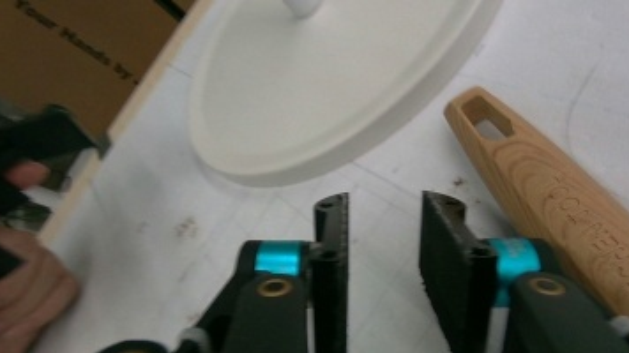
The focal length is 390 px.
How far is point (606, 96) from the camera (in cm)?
11.5
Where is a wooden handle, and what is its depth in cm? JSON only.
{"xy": [562, 210], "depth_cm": 8.1}
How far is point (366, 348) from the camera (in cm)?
12.7
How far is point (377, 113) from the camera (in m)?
0.151
